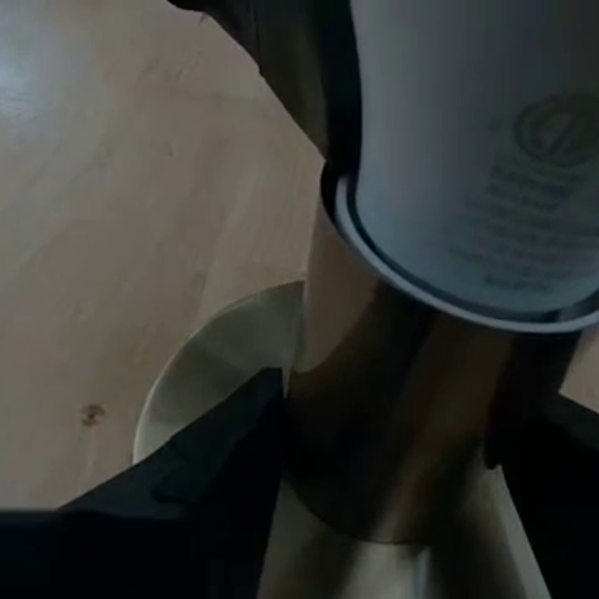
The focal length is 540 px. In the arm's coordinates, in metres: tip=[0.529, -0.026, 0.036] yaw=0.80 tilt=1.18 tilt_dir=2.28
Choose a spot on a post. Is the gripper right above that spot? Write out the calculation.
Post: pixel (385, 415)
Where the gripper would land: (354, 473)
Offset right in the image: about -0.010 m, ignoring height (the point only appears right of the landing spot because of the viewpoint)
Offset up in the image: about -0.022 m, ignoring height (the point only appears above the landing spot because of the viewpoint)
Image right, in the arm's axes = (cos(yaw), sin(yaw)) = (cos(0.80), sin(0.80)) = (0.697, 0.717)
Image up, in the arm's axes = (-sin(yaw), cos(yaw)) = (-0.717, 0.697)
Move = offset right * image right + offset up * image up = -0.010 * (0.697, 0.717) + (-0.022) * (-0.717, 0.697) = (0.009, -0.023) m
Goal = tip + move = (0.529, -0.026) + (0.009, -0.023) = (0.538, -0.049) m
Length of the move = sqrt(0.009^2 + (-0.023)^2) = 0.025 m
Lined up (within 0.02 m)? 0.025 >= 0.02, so no
